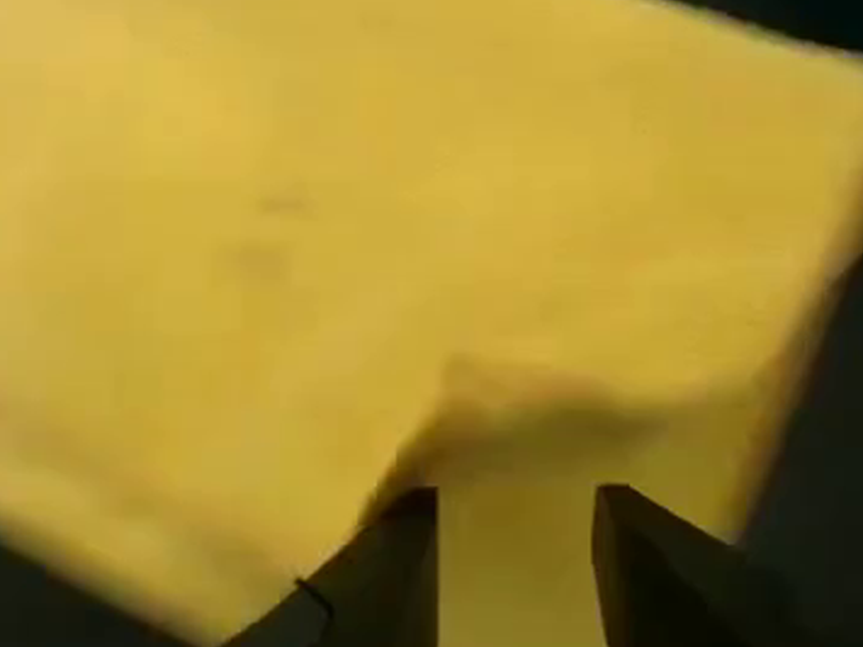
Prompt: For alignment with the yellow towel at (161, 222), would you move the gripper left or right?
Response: The answer is left.

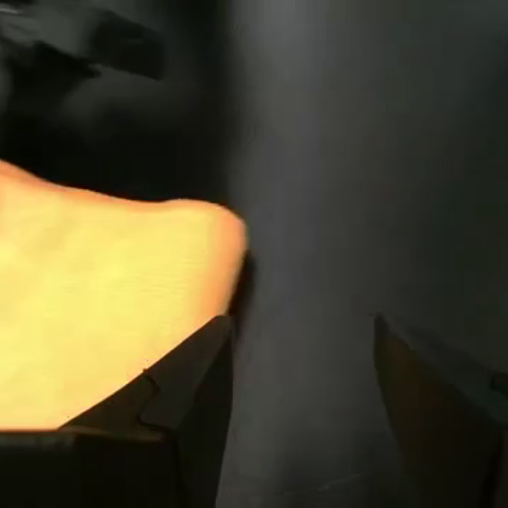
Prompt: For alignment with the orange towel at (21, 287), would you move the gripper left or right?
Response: The answer is left.

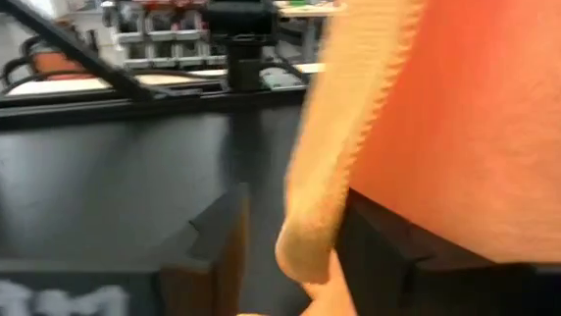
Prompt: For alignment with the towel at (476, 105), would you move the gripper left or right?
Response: The answer is right.

